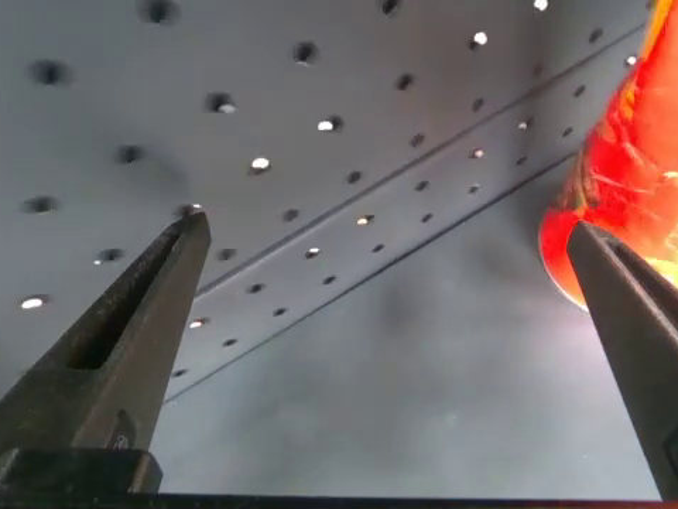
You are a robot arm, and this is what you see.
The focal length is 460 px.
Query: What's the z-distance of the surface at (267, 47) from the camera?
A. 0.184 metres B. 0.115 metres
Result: B
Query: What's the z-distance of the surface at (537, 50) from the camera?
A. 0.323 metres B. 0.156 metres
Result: B
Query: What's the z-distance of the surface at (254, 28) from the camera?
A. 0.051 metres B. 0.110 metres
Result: B
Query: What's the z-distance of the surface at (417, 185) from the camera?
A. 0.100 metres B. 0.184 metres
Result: B
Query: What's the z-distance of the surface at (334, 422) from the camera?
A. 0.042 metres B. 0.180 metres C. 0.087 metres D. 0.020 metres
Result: B
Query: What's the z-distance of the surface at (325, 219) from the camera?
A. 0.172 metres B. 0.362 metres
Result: A
